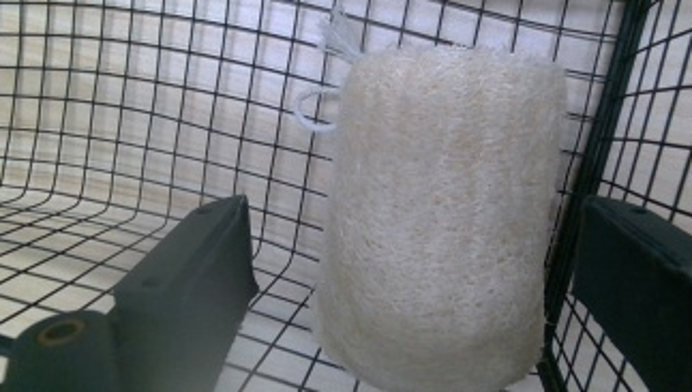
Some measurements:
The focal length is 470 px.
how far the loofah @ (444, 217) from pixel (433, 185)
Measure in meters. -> 0.007 meters.
